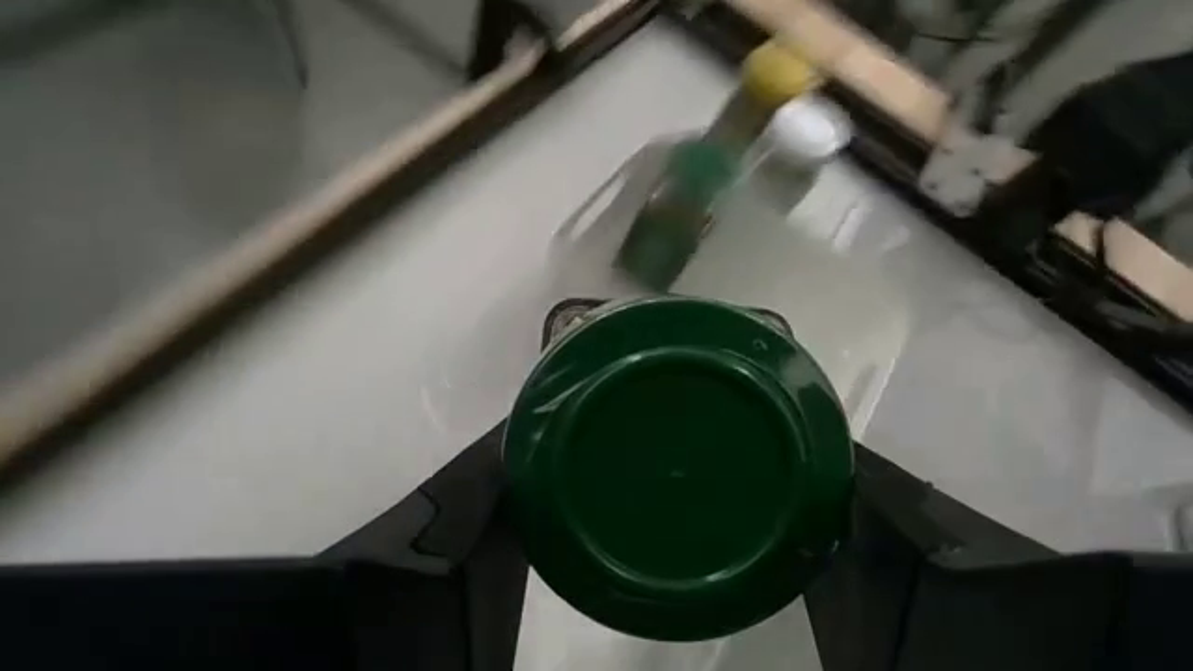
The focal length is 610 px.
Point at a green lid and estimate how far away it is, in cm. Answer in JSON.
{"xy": [681, 448], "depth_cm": 7.3}
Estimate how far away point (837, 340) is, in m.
0.44
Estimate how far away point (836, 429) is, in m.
0.07
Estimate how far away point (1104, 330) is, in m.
0.51
